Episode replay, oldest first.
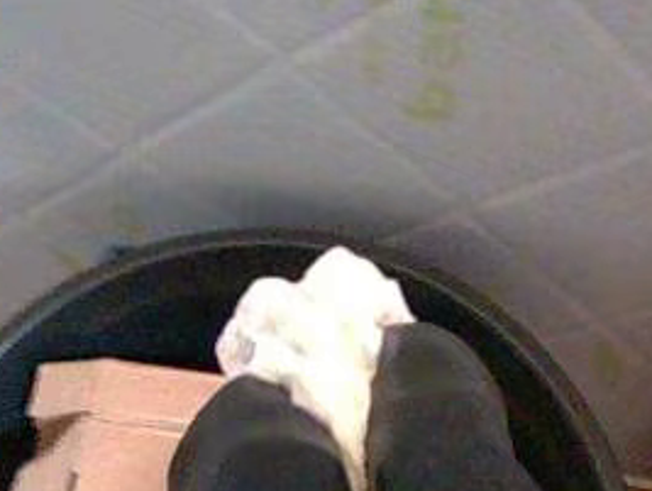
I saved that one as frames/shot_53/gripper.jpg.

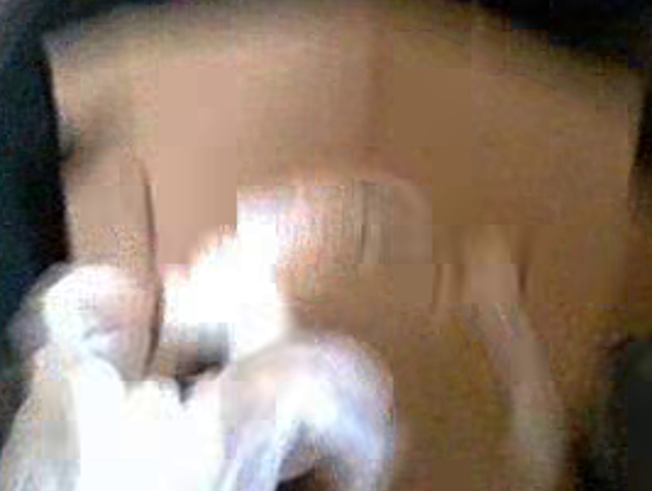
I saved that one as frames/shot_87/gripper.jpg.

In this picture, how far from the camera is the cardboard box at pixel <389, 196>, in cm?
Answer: The cardboard box at pixel <389, 196> sits about 43 centimeters away.
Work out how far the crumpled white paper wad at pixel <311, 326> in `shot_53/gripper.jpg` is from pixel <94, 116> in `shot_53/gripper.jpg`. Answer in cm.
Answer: About 36 centimeters.
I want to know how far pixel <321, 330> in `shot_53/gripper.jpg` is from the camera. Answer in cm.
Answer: About 9 centimeters from the camera.
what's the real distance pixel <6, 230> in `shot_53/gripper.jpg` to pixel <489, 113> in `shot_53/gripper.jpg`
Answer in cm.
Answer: Straight line: 30 centimeters.
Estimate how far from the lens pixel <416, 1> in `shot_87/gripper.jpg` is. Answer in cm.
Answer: I'd estimate 39 centimeters.
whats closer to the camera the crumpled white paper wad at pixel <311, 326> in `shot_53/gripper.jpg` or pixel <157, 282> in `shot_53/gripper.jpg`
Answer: The crumpled white paper wad at pixel <311, 326> in `shot_53/gripper.jpg` is in front.
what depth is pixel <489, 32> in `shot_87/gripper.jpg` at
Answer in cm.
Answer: The camera is 38 centimeters from pixel <489, 32> in `shot_87/gripper.jpg`.
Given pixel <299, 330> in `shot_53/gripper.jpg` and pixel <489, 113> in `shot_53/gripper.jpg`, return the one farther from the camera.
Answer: I think pixel <489, 113> in `shot_53/gripper.jpg`.
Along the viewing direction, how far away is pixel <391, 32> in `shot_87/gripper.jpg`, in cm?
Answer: Pixel <391, 32> in `shot_87/gripper.jpg` sits about 39 centimeters away.
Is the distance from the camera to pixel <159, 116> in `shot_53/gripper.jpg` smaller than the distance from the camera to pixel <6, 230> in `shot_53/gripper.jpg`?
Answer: Yes
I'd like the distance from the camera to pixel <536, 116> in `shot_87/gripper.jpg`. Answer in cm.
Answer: Estimated at 36 centimeters.
